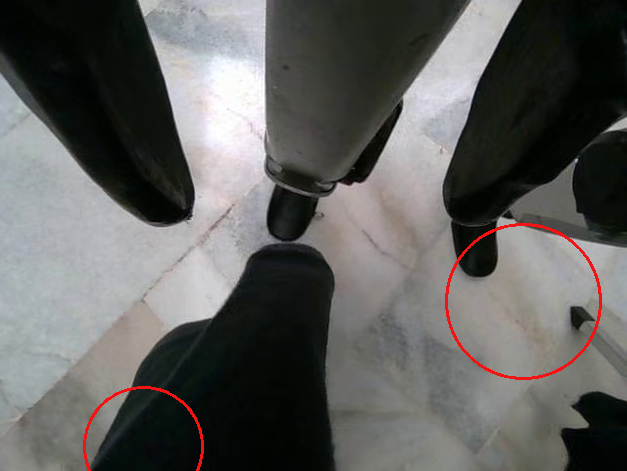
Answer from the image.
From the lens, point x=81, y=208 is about 57 centimetres away.
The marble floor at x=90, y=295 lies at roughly 56 centimetres from the camera.
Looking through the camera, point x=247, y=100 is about 61 centimetres away.
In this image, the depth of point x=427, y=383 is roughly 59 centimetres.
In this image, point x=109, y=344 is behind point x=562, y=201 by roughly 19 centimetres.
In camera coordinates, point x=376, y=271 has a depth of 60 centimetres.
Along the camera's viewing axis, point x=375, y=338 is 59 centimetres out.
